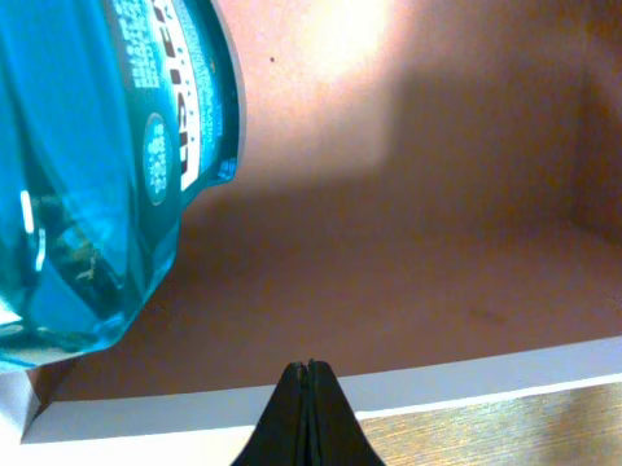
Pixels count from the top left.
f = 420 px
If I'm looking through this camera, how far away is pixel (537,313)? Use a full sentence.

Pixel (537,313) lies at roughly 124 mm from the camera.

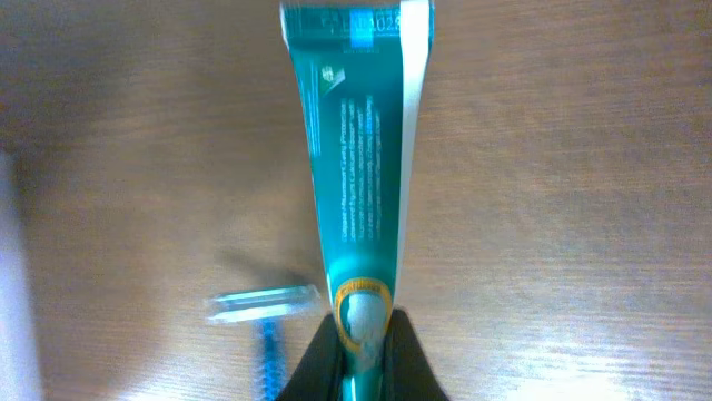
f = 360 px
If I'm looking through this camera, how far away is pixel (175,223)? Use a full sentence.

Pixel (175,223) lies at roughly 183 mm from the camera.

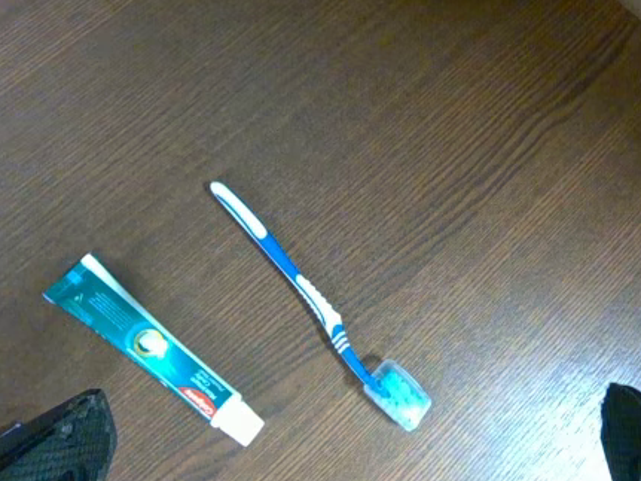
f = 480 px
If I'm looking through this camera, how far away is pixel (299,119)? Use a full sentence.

Pixel (299,119) lies at roughly 327 mm from the camera.

